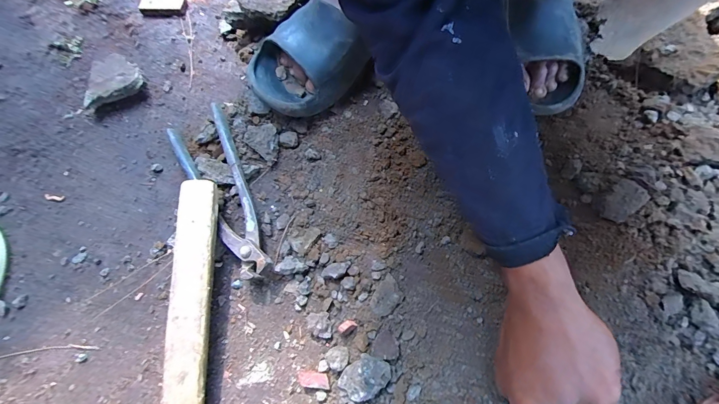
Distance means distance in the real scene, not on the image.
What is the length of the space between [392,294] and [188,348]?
0.186m

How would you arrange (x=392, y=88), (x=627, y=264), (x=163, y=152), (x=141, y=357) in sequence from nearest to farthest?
1. (x=392, y=88)
2. (x=141, y=357)
3. (x=627, y=264)
4. (x=163, y=152)

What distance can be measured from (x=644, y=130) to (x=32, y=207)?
70.7 cm

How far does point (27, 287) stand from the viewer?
1.113 ft

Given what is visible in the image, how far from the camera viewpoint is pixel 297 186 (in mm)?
384

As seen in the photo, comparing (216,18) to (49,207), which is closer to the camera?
(49,207)

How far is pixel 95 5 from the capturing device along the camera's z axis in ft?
1.683

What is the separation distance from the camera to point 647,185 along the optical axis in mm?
356

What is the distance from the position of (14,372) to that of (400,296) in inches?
14.23

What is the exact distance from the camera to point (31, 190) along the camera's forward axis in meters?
0.383

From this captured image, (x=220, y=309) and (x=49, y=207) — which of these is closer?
(x=220, y=309)

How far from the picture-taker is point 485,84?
22.7 cm

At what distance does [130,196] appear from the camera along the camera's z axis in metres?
0.383

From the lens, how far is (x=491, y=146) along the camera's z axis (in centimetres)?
22.9

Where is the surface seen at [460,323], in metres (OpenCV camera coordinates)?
(0.096, 0.116, 0.320)

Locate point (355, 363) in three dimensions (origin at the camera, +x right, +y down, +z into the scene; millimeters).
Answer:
(-3, 146, 305)

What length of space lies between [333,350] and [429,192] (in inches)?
7.49

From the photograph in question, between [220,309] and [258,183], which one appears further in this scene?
[258,183]

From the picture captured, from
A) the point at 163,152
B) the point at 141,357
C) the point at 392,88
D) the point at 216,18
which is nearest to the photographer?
the point at 392,88

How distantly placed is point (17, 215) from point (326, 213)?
13.42 inches

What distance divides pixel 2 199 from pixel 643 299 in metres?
0.699

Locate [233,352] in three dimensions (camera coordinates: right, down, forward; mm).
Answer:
(-119, 142, 317)

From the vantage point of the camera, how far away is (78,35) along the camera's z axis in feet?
1.586
